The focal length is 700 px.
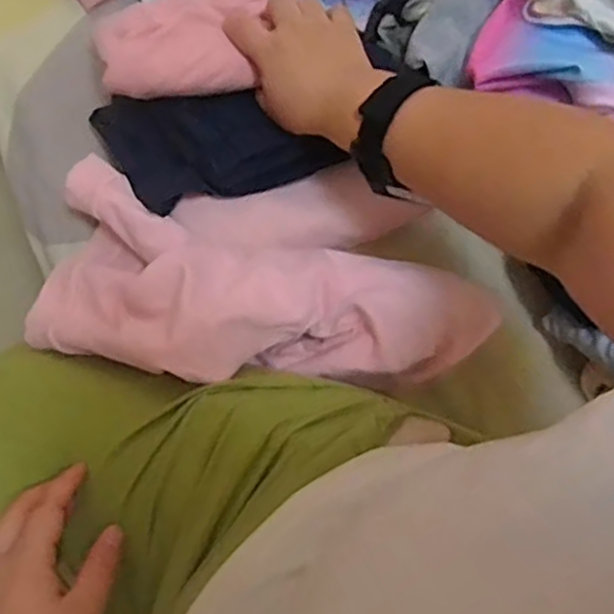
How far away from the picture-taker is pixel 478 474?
0.256 metres

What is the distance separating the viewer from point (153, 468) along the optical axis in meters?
0.431

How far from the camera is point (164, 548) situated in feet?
1.367

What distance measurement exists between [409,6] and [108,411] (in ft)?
1.378

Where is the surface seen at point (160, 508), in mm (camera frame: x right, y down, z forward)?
(-93, 123, 424)

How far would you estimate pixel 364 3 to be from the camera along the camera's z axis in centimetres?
67.4

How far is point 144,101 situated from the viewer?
0.545 metres

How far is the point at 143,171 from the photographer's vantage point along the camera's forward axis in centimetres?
54.7

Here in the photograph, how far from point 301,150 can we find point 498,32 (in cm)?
17.2

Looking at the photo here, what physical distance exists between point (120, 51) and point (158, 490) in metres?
0.334

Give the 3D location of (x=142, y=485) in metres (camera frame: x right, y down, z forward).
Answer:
(-0.104, 0.110, 0.426)

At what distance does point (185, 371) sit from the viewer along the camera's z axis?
1.488 ft

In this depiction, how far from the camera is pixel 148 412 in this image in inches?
19.01

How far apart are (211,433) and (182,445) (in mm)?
20

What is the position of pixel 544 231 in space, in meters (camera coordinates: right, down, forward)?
(0.119, -0.040, 0.382)

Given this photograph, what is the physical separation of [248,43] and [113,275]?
0.208 metres

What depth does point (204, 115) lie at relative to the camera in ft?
1.785

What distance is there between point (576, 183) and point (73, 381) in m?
0.342
